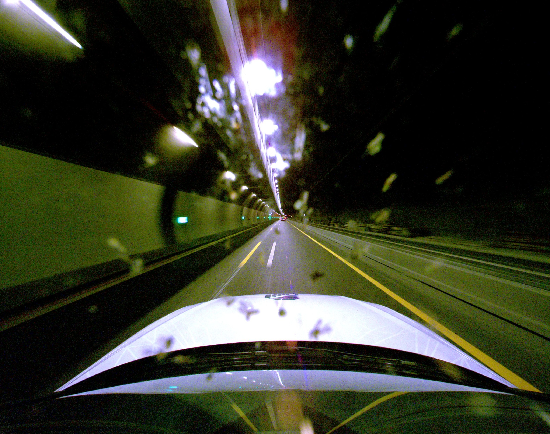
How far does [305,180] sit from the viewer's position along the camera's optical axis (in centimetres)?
3544

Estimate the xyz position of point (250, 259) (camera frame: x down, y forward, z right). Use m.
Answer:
(1.56, 7.48, -1.02)

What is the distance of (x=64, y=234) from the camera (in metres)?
5.75

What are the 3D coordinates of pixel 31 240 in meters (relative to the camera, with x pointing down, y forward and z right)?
(0.60, 4.96, -5.97)

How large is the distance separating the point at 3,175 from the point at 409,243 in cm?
1559

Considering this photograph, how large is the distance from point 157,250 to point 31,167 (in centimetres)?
499

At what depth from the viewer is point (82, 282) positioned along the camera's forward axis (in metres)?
4.77

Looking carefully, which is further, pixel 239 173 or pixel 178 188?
pixel 239 173

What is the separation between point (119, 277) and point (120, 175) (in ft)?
13.3

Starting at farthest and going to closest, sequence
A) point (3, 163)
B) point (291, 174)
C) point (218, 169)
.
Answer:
point (291, 174) → point (218, 169) → point (3, 163)

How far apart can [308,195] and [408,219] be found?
35619 mm

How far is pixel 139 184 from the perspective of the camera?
28.1ft

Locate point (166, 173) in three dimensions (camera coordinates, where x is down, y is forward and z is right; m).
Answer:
(-2.03, 10.02, -5.49)

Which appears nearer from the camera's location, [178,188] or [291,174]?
[178,188]

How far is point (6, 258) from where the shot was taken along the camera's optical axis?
4464 millimetres

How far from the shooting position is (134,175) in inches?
319

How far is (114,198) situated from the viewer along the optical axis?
7460mm

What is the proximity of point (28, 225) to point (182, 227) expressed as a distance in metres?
7.57

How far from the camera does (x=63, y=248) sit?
5.65 meters

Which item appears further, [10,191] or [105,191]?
[105,191]

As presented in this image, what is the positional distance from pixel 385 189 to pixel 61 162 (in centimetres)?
2137

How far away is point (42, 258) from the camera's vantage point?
5106 millimetres

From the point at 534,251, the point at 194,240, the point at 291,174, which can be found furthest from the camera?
the point at 291,174
